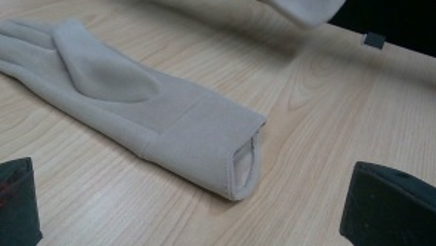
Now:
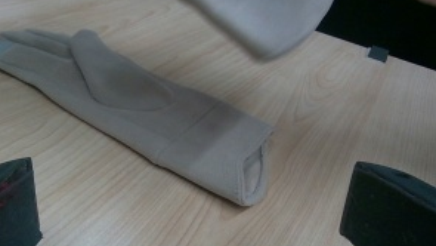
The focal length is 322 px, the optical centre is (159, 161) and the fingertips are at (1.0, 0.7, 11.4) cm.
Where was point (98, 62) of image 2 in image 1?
[83, 53]
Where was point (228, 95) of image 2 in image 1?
[219, 85]
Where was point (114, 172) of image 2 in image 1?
[98, 167]
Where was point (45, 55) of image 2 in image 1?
[27, 46]
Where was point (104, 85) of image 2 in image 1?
[88, 76]
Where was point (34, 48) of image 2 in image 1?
[16, 38]
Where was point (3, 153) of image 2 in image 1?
out of view
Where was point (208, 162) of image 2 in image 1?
[197, 155]
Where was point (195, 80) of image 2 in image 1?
[184, 71]
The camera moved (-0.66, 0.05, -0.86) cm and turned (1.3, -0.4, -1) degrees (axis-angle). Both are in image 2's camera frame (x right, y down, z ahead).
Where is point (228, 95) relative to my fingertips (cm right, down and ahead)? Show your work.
Same point in image 1: (219, 85)
Lens distortion: small
Corrected for the turn = (219, 85) rotated by (-1.3, 0.4, 1) degrees = (222, 94)
Parallax in x = 222 - 228 = -6 px, too small to triangulate
Depth by eye ≈ 26.9 cm
Right of the camera = (x - centre x) × depth / focal length = (228 - 159) × 26.9 / 322 = 5.8 cm
Down from the camera = (y - centre y) × depth / focal length = (95 - 161) × 26.9 / 322 = -5.5 cm
Offset = (right, down, depth) - fingertips = (5.8, -5.5, 26.9) - (1.0, 0.7, 11.4) = (4.8, -6.2, 15.5) cm
Is that point where the fingertips would close? no
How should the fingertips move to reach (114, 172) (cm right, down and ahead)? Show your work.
Same point in image 1: (98, 167)
Lens distortion: small
Corrected for the turn = (98, 167) rotated by (-1.3, 0.4, 1) degrees = (100, 173)
Parallax in x = 100 - 114 = -14 px
Pixels from centre = 100 - 159 = -59 px
Depth = (focal length × move right - pixels from centre × move ahead) / parallax = (322 × (-0.66) - (-59) × (-0.86)) / (-14) = (-212.52 - 50.74) / (-14) = -263.26 / (-14) = 18.8 cm
Right of the camera = (x - centre x) × depth / focal length = (114 - 159) × 18.8 / 322 = -2.6 cm
Down from the camera = (y - centre y) × depth / focal length = (172 - 161) × 18.8 / 322 = 0.6 cm
Offset = (right, down, depth) - fingertips = (-2.6, 0.6, 18.8) - (1.0, 0.7, 11.4) = (-3.6, -0.1, 7.4) cm
Is that point where the fingertips would close? no
